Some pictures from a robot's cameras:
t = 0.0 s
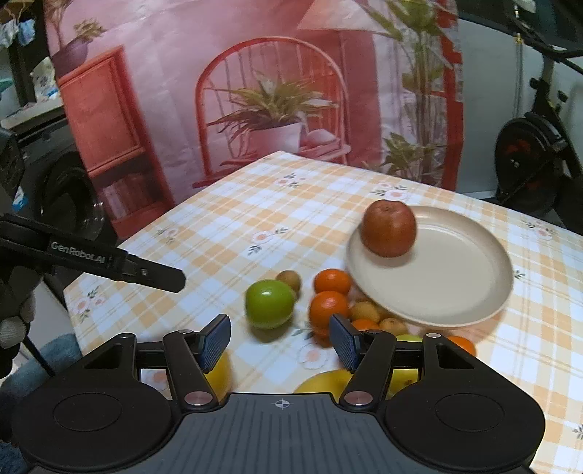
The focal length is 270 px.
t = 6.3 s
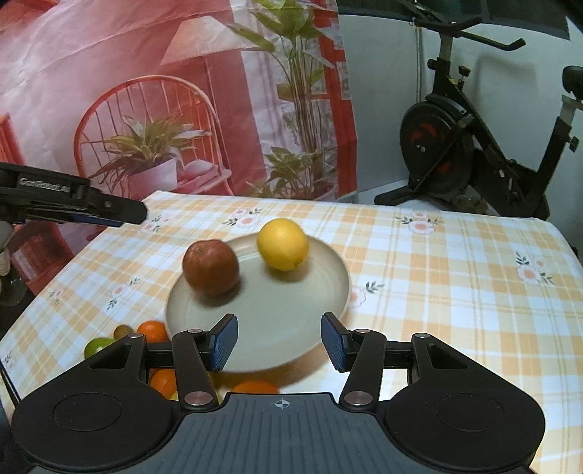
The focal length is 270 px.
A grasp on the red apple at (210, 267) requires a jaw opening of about 2.5 in.
